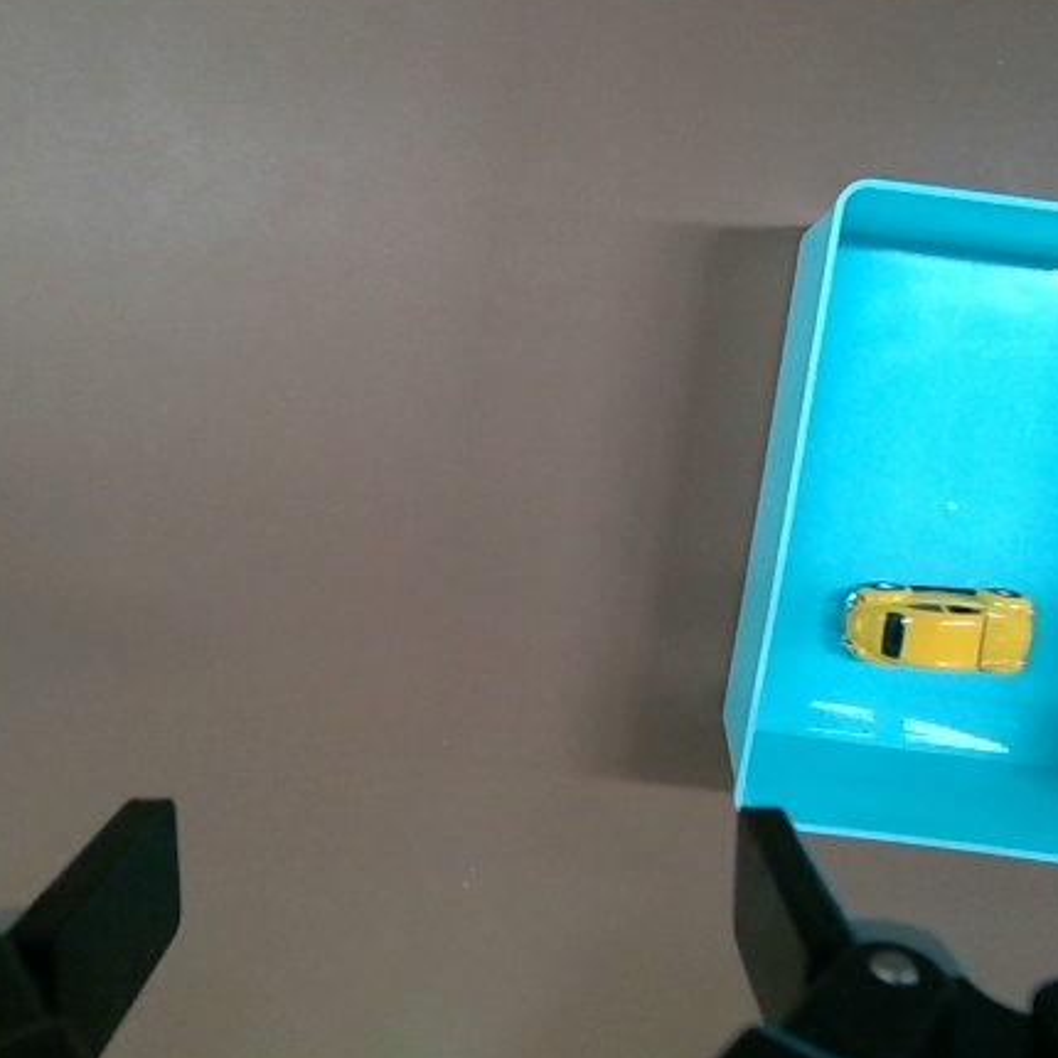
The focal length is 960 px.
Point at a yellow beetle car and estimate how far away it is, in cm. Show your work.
Location: (928, 626)
Opposite edges: (844, 619), (1031, 634)
Apparent size = sqrt((1031 - 844)^2 + (634 - 619)^2) = 188 px
Actual size ≈ 10.1 cm
Distance from the camera = focal length * actual size / apparent size = 960 * 10.1 / 188 = 51.6 cm
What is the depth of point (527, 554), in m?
0.569
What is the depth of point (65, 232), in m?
0.550
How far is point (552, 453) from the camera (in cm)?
55.9
